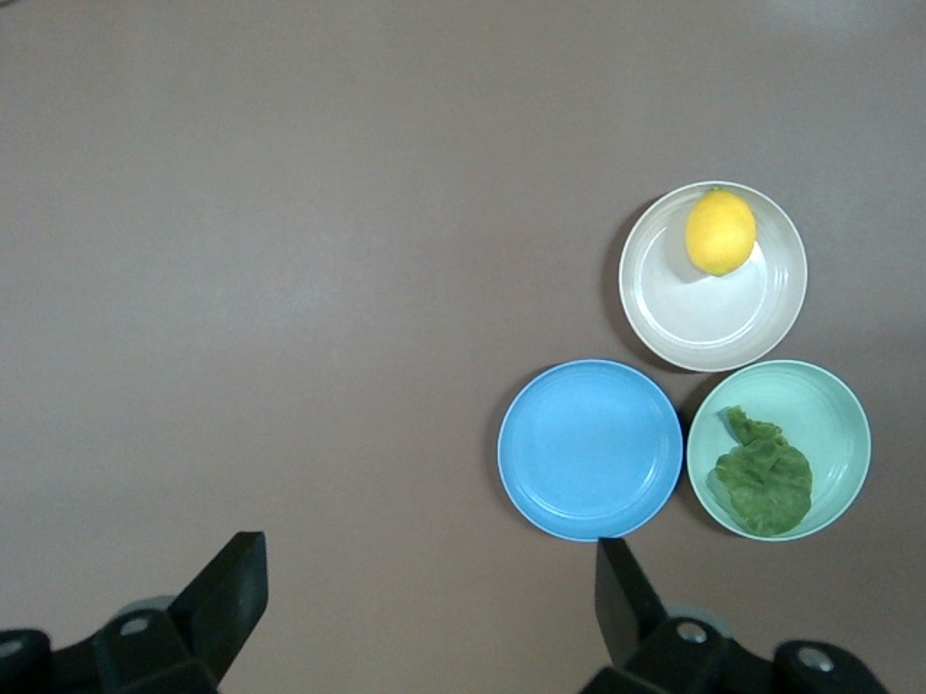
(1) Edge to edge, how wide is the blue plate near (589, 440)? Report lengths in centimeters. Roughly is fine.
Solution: 20 centimeters
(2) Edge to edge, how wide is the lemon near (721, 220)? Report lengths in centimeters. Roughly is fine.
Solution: 7 centimeters
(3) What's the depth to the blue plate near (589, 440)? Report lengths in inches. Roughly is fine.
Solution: 24 inches
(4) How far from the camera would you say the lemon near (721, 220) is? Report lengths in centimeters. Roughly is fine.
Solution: 54 centimeters
